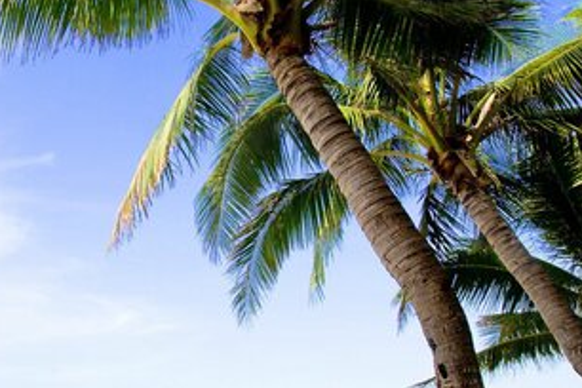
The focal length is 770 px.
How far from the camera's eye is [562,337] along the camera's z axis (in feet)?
23.5

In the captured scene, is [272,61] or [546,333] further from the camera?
[546,333]

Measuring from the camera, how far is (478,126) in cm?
830

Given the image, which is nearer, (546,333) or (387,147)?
(387,147)

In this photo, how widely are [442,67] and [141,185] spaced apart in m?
2.80

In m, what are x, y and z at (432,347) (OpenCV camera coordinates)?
(0.71, 0.78, 4.05)

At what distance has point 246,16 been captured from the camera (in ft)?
17.1

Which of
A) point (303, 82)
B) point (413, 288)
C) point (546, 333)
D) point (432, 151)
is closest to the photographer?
point (413, 288)

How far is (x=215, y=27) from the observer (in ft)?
27.1

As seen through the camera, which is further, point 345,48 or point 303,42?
point 345,48

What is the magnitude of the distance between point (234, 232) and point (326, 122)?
4.51 metres

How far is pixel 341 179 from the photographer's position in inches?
178

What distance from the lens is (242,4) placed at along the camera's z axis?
5.22m

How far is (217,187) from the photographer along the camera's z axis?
8705 mm

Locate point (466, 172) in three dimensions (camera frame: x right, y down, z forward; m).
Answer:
(1.72, -0.22, 7.96)

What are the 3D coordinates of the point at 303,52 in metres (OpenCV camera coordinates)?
(0.08, -0.96, 5.23)

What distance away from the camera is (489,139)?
9610 millimetres

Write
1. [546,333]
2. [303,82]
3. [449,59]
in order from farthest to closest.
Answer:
1. [546,333]
2. [449,59]
3. [303,82]

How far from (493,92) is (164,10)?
12.0ft

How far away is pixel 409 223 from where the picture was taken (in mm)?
4344

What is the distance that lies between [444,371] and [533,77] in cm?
463

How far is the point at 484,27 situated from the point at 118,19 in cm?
313

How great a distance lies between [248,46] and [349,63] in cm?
266
